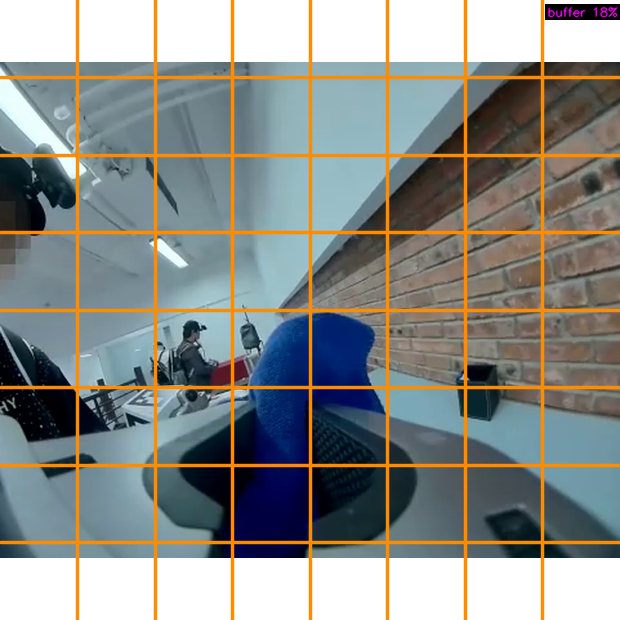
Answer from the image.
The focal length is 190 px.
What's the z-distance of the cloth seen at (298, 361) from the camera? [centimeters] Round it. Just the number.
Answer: 11
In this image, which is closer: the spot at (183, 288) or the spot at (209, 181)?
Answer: spot at (209, 181)
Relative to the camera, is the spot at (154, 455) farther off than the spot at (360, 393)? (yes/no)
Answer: no
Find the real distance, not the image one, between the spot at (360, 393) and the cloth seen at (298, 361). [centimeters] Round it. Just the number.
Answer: 5
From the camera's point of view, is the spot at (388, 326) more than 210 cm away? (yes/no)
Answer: no
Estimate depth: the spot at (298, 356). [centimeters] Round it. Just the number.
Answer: 11
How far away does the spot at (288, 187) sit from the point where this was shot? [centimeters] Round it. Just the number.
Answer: 106
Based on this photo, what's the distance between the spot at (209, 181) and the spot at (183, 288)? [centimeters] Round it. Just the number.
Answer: 272
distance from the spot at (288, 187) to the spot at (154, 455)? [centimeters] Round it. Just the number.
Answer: 130
